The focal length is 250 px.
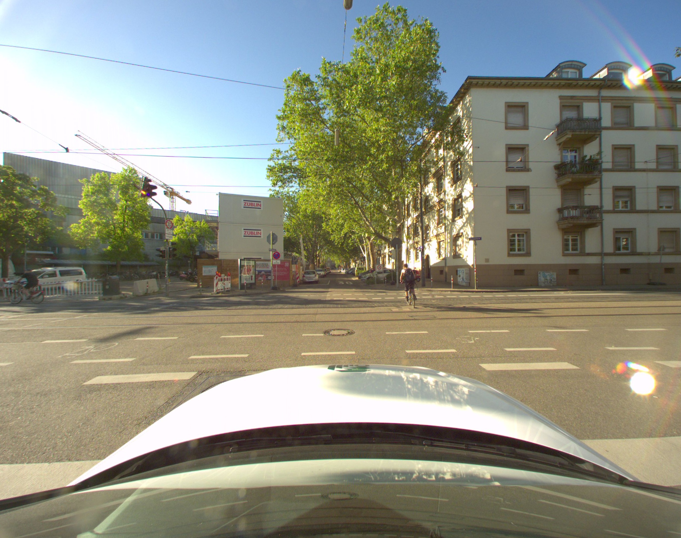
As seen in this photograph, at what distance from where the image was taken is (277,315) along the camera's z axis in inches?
344

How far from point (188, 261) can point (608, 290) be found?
6457 cm

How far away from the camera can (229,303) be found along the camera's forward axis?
12378mm

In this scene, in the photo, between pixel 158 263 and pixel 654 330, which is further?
pixel 158 263

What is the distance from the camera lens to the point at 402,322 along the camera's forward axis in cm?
727

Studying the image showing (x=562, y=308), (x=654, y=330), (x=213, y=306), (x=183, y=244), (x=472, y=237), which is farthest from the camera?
(x=183, y=244)

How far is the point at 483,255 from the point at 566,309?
34.0ft

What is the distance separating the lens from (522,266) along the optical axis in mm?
18949

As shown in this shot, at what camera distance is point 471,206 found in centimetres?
1925

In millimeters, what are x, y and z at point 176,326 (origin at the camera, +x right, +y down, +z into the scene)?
(-4749, 1640, 7157)

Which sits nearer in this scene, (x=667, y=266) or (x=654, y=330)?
(x=654, y=330)

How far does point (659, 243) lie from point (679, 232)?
1.80 meters

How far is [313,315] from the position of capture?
8.80m

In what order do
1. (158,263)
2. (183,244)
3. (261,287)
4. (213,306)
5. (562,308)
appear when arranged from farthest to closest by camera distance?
(158,263) > (183,244) > (261,287) > (213,306) > (562,308)

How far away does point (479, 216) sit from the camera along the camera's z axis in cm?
1890

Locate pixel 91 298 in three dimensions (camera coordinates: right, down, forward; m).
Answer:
(-16.47, 2.00, 16.53)

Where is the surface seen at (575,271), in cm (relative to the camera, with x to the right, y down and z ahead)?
(1754, 30, 1942)

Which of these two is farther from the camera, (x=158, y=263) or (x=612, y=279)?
(x=158, y=263)

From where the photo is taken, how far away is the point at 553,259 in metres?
19.1

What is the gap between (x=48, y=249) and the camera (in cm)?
4444

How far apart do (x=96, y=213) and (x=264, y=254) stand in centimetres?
2612

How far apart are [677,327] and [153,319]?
1484 cm

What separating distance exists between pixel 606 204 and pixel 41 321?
32278 millimetres
